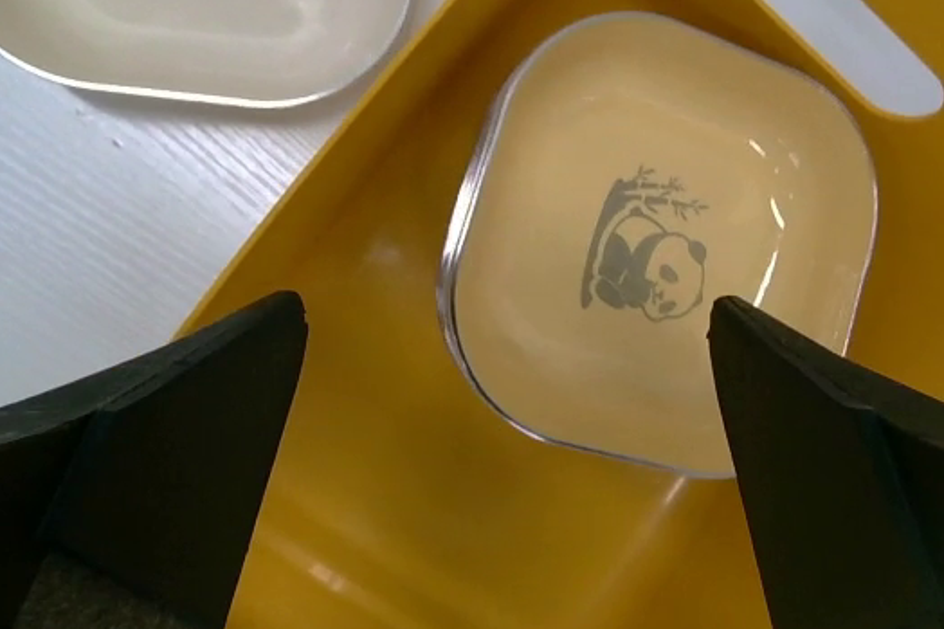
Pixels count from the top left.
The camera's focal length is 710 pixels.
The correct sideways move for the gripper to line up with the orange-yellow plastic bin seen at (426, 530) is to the left.
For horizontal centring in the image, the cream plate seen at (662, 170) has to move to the left.
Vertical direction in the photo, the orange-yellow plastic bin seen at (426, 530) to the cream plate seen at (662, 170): up.
